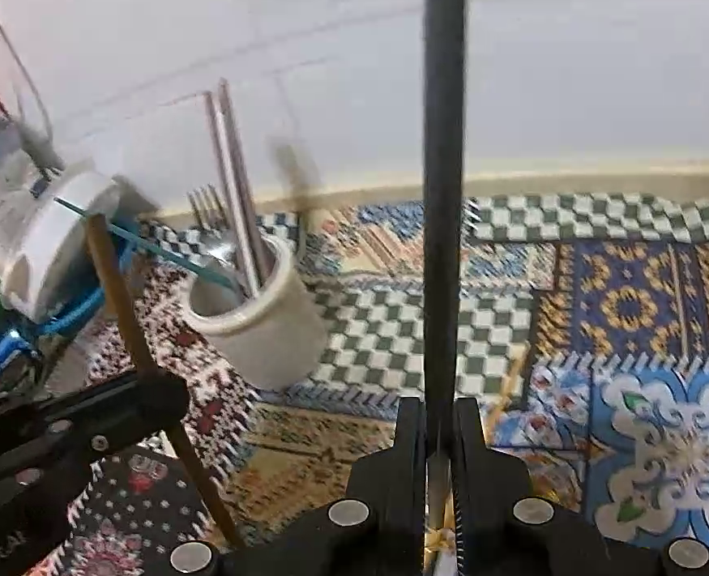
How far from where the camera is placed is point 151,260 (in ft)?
1.979

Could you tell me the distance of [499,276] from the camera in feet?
1.321

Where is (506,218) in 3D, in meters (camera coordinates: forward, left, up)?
(0.431, -0.135, 0.063)

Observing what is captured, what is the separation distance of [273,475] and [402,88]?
326 mm

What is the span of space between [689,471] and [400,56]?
0.374 metres

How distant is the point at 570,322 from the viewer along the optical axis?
0.348 metres

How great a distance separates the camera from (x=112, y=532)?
1.153 ft

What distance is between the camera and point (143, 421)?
0.490 ft

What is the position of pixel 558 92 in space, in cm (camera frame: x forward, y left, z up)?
(36.0, -16.1, 16.1)

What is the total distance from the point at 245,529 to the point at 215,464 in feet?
0.212

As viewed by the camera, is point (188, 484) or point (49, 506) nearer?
point (49, 506)

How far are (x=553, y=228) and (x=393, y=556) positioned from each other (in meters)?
0.389

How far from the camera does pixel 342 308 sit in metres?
0.439

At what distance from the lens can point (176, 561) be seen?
0.069 meters

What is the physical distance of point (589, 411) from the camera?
0.967ft

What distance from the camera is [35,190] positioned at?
1.621 feet

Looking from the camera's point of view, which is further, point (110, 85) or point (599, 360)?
point (110, 85)

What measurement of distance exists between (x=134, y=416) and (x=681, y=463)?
29.5cm

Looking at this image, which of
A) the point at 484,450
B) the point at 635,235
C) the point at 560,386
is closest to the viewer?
the point at 484,450

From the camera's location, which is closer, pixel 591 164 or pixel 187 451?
pixel 187 451

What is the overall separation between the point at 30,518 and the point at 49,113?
23.78 inches

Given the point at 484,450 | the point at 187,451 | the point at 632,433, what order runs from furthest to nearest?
the point at 632,433
the point at 187,451
the point at 484,450

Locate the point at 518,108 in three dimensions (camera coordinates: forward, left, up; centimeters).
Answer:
(38.3, -13.3, 15.2)
